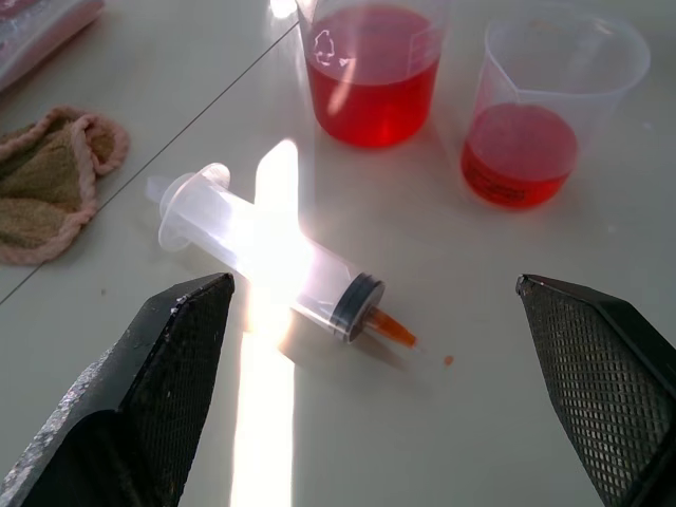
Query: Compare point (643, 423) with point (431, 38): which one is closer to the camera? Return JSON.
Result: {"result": "point (643, 423)"}
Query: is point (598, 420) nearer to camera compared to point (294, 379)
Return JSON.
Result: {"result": true}
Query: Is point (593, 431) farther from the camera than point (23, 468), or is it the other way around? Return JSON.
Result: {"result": "point (593, 431)"}
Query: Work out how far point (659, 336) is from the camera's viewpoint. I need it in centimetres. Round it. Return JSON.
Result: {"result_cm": 7}
